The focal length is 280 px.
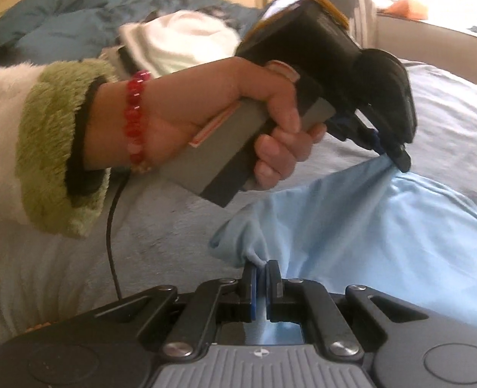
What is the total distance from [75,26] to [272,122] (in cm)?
67.1

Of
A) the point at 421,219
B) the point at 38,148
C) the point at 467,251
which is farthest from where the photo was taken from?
the point at 421,219

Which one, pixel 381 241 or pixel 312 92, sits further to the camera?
pixel 381 241

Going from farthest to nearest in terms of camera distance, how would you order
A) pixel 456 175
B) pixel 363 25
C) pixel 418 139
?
pixel 363 25 → pixel 418 139 → pixel 456 175

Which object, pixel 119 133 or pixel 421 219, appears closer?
pixel 119 133

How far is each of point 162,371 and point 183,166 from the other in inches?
4.72

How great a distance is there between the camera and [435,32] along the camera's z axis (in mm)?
1101

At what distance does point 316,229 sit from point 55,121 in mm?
215

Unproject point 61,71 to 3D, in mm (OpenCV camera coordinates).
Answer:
(-117, -79, 147)

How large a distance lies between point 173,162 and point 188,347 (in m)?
0.118

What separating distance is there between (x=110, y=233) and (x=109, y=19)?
23.71 inches

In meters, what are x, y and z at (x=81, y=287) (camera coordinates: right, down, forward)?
(-0.164, 0.094, 0.252)

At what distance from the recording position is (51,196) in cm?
16.0

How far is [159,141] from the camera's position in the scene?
0.160 meters

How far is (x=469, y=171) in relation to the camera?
11.61 inches

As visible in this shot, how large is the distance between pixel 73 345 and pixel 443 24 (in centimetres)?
187.6

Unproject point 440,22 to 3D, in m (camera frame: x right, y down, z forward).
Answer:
(1.191, -1.067, 1.155)

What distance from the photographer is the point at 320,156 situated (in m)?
0.363

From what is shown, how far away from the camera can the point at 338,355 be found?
0.054 meters

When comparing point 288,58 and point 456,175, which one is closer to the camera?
point 288,58

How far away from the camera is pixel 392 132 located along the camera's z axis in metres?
0.181

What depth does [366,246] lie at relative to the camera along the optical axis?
230 mm

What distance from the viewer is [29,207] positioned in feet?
0.526
